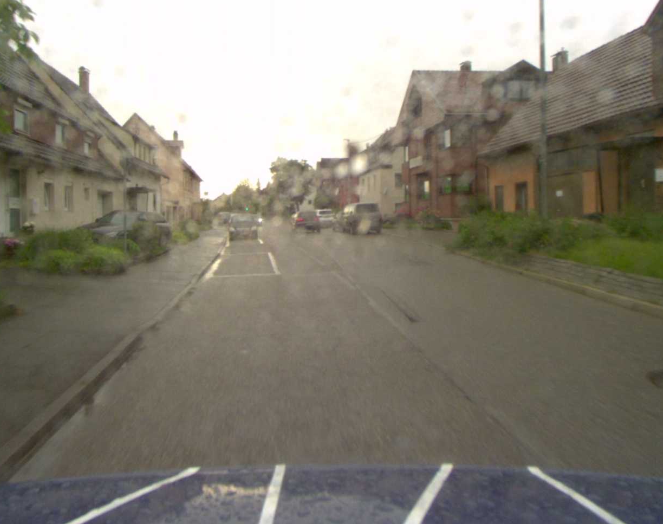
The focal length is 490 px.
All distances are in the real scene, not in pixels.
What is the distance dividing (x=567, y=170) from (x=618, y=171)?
2734 mm

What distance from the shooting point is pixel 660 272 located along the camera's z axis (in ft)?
28.3

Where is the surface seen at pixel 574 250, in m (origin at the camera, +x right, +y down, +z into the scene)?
(5.23, -0.31, 11.42)

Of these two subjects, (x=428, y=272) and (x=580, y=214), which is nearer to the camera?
(x=428, y=272)

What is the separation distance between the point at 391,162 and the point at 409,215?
10.3 m

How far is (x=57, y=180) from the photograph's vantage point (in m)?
15.8

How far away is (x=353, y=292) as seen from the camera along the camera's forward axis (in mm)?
10155

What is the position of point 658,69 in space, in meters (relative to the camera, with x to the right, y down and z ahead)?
(9.44, -5.67, 15.02)

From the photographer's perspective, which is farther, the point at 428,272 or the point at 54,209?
the point at 54,209

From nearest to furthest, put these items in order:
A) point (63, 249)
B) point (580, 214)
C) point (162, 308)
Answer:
point (162, 308) → point (63, 249) → point (580, 214)

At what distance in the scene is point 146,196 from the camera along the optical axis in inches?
1030

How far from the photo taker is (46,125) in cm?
1596

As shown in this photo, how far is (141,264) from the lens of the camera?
1394 centimetres

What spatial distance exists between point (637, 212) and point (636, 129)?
3.06 m

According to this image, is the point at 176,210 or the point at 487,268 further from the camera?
the point at 176,210

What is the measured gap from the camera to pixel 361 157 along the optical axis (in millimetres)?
59714

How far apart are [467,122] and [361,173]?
23.3 meters

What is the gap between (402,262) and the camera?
14991 millimetres

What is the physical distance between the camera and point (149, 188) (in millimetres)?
28927

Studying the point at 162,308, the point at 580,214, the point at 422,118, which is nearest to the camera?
the point at 162,308

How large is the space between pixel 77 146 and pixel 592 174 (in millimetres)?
19632

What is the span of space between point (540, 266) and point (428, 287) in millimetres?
2503

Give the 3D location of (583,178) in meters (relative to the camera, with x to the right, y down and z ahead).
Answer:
(9.04, -3.12, 18.78)
